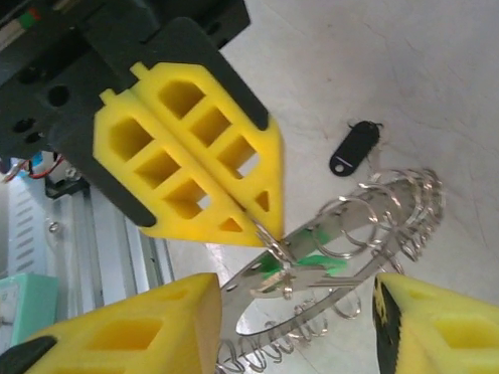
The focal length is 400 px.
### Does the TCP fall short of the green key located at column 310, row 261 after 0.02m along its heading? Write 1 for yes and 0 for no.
1

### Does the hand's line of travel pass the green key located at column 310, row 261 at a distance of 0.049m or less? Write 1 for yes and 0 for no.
1

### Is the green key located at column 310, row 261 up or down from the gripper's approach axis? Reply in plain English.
For pointing at the green key located at column 310, row 261, the required vertical shift in the gripper frame is down.

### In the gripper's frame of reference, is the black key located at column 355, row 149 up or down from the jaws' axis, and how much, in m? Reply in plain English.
The gripper's vertical error to the black key located at column 355, row 149, expressed in its own frame, is 0.061m down.

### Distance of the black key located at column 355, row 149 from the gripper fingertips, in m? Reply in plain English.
The gap from the gripper tips to the black key located at column 355, row 149 is around 0.210m.

